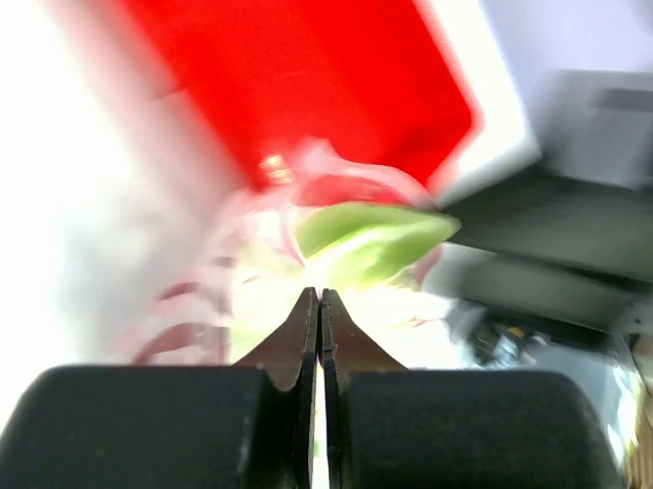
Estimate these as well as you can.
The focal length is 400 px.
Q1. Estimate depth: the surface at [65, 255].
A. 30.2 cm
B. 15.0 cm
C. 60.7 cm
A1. A

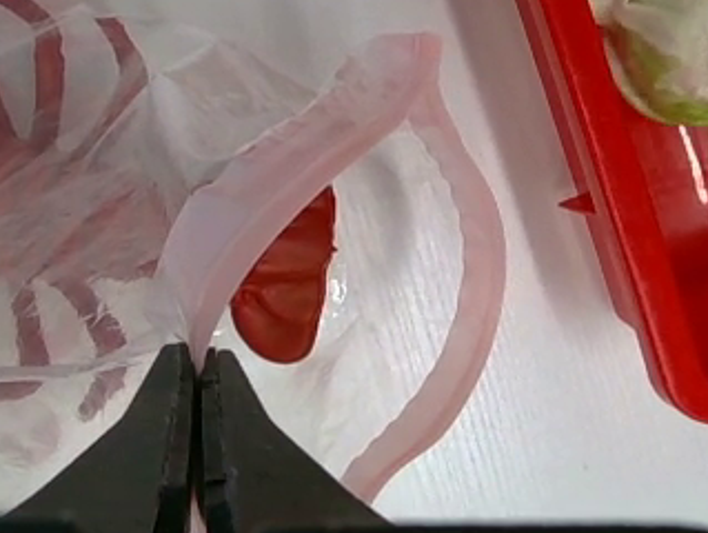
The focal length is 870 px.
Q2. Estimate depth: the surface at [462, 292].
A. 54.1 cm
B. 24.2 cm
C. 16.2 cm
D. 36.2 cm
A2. D

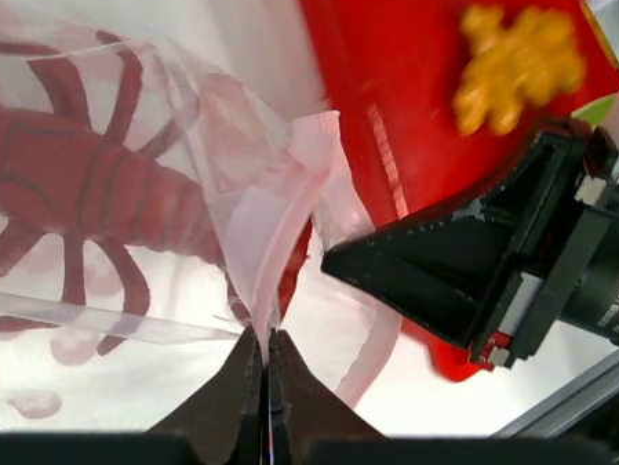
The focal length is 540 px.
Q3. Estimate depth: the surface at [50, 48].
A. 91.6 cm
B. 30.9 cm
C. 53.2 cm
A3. B

